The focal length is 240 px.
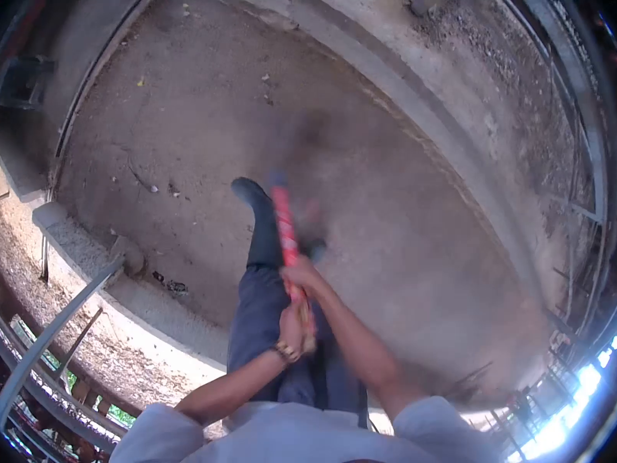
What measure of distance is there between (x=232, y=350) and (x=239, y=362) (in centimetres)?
3.8

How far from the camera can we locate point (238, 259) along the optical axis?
3.593ft

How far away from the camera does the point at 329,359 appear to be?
1.484 ft

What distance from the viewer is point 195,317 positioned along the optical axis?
3.794ft

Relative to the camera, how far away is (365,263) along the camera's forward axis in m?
1.170

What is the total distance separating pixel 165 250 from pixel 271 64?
3.326 feet

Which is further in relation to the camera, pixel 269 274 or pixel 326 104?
pixel 326 104

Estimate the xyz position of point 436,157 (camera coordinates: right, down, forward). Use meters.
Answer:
(0.635, -0.356, 1.004)

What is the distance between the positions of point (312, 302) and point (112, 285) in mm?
1031

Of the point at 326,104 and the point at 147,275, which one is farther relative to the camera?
the point at 147,275

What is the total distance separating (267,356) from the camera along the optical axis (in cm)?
37.5

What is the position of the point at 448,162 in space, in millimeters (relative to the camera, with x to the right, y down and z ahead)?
(708, -342, 1010)

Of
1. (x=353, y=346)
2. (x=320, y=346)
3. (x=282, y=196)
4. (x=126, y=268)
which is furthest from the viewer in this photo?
(x=126, y=268)

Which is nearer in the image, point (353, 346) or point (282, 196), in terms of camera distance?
point (353, 346)

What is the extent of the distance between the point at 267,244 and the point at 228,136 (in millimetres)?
514

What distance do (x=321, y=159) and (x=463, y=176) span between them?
77.5 centimetres

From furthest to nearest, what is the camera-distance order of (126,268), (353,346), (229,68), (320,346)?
1. (126,268)
2. (229,68)
3. (320,346)
4. (353,346)

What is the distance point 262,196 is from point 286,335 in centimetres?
59.4

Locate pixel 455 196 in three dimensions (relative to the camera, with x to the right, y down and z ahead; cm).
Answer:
(78.4, -18.1, 107.7)

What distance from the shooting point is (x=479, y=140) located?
1027 millimetres

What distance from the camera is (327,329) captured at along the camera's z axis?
470 millimetres

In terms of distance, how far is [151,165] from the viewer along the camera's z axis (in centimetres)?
89.2

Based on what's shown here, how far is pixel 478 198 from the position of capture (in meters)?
1.085
